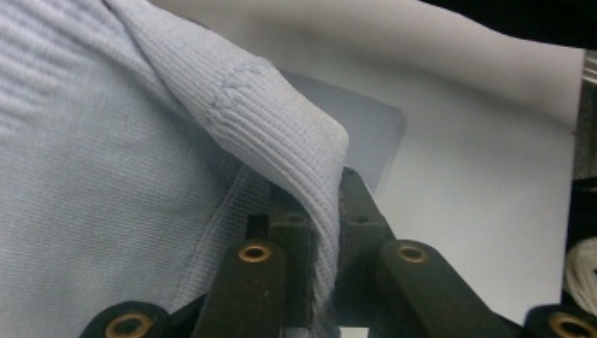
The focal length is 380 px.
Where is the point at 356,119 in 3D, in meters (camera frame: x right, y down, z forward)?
(0.030, -0.026, 0.201)

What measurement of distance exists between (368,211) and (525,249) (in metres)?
0.131

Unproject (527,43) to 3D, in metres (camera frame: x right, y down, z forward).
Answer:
(0.139, -0.076, 0.238)

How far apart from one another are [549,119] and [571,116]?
1.4 centimetres

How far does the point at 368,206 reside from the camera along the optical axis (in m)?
0.091

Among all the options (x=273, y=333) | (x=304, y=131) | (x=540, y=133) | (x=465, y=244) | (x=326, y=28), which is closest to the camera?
(x=273, y=333)

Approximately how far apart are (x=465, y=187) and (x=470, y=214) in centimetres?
1.5

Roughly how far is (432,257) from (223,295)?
4.0 cm

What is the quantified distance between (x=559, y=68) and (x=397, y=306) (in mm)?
230

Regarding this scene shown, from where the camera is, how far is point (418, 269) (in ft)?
0.227

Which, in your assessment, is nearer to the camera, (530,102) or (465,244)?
(465,244)

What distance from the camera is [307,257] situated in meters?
0.081

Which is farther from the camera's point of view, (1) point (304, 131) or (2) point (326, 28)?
(2) point (326, 28)

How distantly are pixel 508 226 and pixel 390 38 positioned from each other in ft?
0.410

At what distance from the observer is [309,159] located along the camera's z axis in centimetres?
9.0

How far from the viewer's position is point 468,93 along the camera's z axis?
0.218 meters

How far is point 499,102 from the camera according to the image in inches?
8.53

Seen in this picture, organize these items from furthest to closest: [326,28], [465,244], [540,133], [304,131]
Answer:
[326,28]
[540,133]
[465,244]
[304,131]

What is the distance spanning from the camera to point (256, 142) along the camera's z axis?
0.089 meters

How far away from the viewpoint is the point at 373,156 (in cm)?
19.4

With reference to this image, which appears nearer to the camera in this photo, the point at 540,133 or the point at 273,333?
the point at 273,333

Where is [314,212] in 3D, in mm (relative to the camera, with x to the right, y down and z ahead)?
(4, 10, 86)

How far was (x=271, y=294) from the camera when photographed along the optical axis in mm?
62
